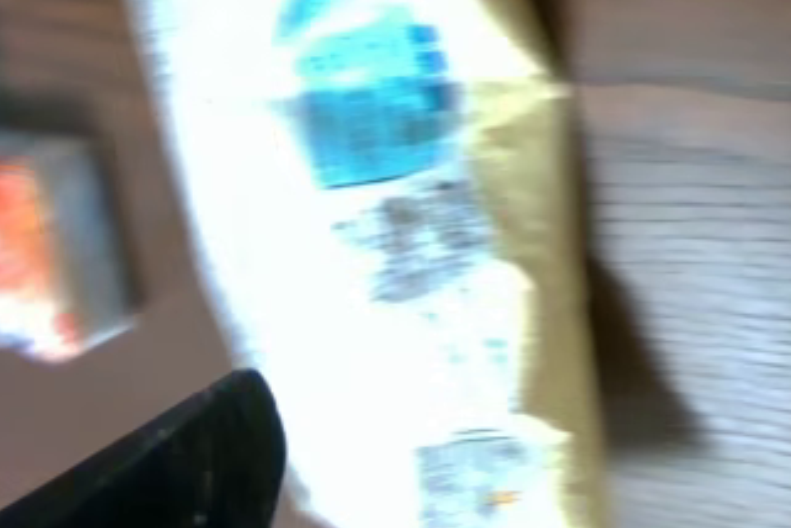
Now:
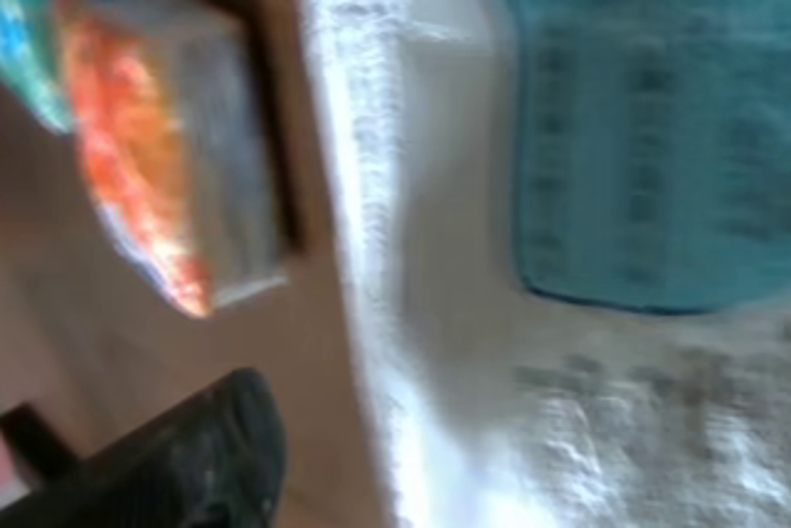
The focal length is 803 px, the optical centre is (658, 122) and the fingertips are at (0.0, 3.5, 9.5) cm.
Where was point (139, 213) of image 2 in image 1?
[18, 287]
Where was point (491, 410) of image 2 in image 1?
[318, 247]
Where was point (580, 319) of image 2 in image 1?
[349, 194]
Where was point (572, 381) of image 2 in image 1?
[351, 224]
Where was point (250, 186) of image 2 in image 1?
[103, 256]
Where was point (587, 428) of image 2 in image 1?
[361, 243]
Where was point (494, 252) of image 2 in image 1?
[308, 181]
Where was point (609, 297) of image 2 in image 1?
[360, 179]
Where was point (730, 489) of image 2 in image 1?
[427, 256]
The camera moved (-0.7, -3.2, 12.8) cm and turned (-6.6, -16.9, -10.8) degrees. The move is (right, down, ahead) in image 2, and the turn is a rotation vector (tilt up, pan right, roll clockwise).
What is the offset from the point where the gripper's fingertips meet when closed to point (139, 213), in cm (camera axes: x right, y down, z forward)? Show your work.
Same point in image 1: (18, 287)
Lens distortion: small
Without the rotation = (18, 287) rotated by (6.6, 16.9, 10.8) degrees = (334, 92)
Disparity in x = 334 - 139 = 195 px
Pixels from centre = 334 - 658 = -324 px
Depth = (focal length × move right - pixels from centre × move ahead) / disparity = (803 × (-0.7) - (-324) × 12.8) / 195 = (-562.1 - (-4147.2)) / 195 = 3585.1 / 195 = 18.4 cm
Right of the camera = (x - centre x) × depth / focal length = (139 - 658) × 18.4 / 803 = -11.9 cm
Down from the camera = (y - centre y) × depth / focal length = (213 - 122) × 18.4 / 803 = 2.1 cm
From the fingertips = (right, down, depth) - fingertips = (-11.9, 2.1, 18.4) - (0.0, 3.5, 9.5) = (-11.9, -1.4, 8.9) cm
Would closing now pinch that exact spot? no
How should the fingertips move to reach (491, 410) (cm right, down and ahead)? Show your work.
Same point in image 1: (318, 247)
Lens distortion: small
Without the rotation = (318, 247) rotated by (6.6, 16.9, 10.8) degrees = (566, 108)
Disparity in y = 108 - 410 = -302 px
Pixels from centre = 108 - 122 = -14 px
Depth = (focal length × move down - pixels from centre × move ahead) / disparity = (803 × (-3.2) - (-14) × 12.8) / (-302) = (-2569.6 - (-179.2)) / (-302) = -2390.4 / (-302) = 7.9 cm
Right of the camera = (x - centre x) × depth / focal length = (491 - 658) × 7.9 / 803 = -1.6 cm
Down from the camera = (y - centre y) × depth / focal length = (410 - 122) × 7.9 / 803 = 2.8 cm
From the fingertips = (right, down, depth) - fingertips = (-1.6, 2.8, 7.9) - (0.0, 3.5, 9.5) = (-1.6, -0.7, -1.6) cm
Would closing now pinch that exact spot? maybe
